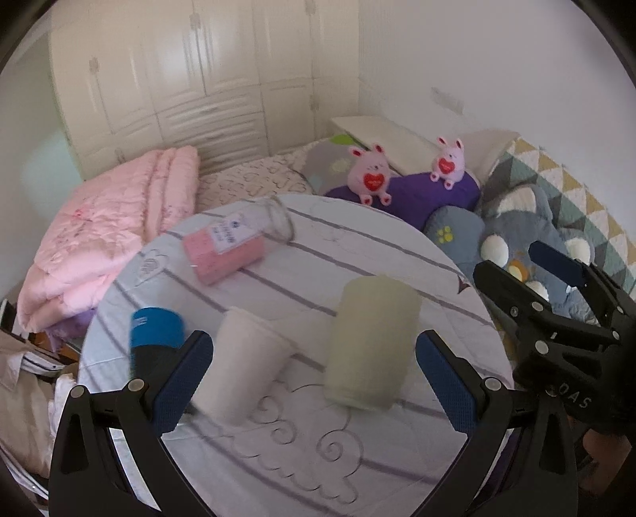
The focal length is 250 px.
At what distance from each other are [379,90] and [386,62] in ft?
0.786

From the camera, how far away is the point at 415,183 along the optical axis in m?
0.671

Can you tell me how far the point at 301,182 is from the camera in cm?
120.1

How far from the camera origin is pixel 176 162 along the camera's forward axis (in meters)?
1.082

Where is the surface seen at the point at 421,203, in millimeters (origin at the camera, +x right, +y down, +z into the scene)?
(324, -173, 666)

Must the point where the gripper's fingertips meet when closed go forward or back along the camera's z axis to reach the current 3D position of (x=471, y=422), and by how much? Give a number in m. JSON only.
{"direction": "back", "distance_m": 0.077}

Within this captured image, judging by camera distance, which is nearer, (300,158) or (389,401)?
(389,401)

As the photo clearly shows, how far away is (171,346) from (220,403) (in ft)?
0.241

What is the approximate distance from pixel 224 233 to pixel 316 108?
5.957ft

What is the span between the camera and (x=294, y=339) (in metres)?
0.244

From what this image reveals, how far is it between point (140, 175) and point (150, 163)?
0.117 metres

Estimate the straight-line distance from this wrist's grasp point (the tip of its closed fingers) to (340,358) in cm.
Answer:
6.6

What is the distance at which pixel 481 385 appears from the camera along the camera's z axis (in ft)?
0.202

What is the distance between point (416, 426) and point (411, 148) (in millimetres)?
1266

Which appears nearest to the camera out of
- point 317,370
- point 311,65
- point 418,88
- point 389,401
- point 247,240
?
point 389,401

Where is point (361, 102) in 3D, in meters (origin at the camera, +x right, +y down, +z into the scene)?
(0.399, -1.283, 1.656)

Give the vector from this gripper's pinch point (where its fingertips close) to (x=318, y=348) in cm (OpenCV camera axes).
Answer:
(0.6, 5.3, 10.5)

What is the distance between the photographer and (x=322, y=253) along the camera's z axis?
0.321 meters

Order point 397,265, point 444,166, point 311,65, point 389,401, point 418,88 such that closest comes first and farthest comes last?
point 389,401
point 397,265
point 444,166
point 418,88
point 311,65

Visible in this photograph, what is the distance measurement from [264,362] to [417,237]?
0.893 ft

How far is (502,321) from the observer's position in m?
0.541

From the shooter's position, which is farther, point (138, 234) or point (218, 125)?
point (218, 125)

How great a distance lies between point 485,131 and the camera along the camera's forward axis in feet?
2.569

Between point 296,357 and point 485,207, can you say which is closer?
point 296,357

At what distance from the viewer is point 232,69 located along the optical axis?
1239mm

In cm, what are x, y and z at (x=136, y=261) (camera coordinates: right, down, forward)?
(-28.4, 0.1, 32.2)

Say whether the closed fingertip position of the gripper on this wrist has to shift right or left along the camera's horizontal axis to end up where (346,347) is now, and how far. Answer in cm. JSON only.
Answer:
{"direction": "right", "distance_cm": 2.7}
